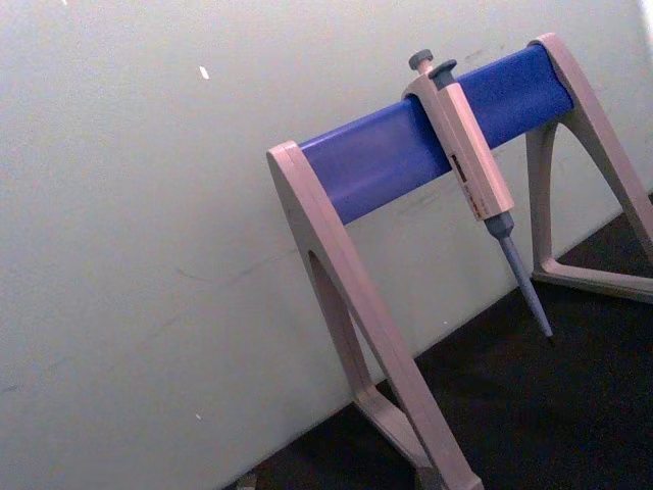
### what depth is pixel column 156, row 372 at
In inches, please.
14.5 in

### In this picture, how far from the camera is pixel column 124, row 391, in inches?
14.2 in

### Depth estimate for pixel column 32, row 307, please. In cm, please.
32.6 cm

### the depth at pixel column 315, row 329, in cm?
41.4 cm

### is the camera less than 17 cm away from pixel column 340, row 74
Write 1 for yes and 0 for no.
0

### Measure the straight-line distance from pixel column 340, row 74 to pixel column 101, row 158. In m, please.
0.226 m

